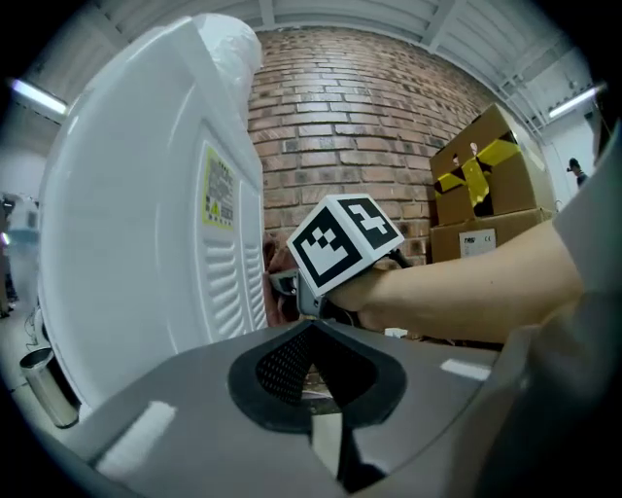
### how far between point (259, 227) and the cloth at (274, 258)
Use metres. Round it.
That's roughly 0.06m.

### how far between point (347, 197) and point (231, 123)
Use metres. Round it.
That's roughly 0.16m.

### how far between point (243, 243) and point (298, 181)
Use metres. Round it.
That's roughly 0.31m.

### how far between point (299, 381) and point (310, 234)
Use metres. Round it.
That's roughly 0.12m.

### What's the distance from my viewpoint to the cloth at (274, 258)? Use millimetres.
I'd estimate 247mm.

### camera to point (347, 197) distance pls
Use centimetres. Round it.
Its depth is about 12cm.

